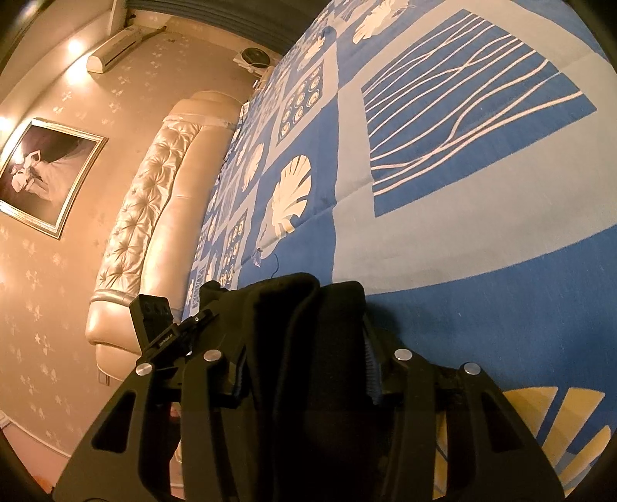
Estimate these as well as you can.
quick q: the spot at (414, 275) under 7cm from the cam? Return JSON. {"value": false}
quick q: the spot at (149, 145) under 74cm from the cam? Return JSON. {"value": false}
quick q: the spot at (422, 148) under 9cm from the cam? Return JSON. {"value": false}
